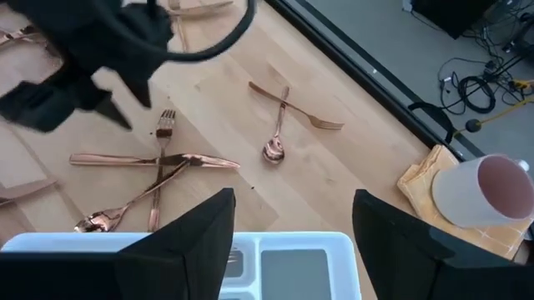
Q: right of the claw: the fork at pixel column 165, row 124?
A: Nope.
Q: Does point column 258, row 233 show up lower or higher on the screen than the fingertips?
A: Lower.
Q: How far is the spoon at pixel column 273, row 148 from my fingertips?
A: 31.9 cm.
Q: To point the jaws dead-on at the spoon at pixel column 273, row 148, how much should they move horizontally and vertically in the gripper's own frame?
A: Left: 0.2 cm, down: 9.0 cm.
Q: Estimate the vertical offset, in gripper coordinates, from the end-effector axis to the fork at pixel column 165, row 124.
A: Down: 5.1 cm.
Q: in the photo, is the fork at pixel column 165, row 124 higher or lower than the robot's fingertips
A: Higher.
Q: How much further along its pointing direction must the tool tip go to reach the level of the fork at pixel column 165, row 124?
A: 30.5 cm.
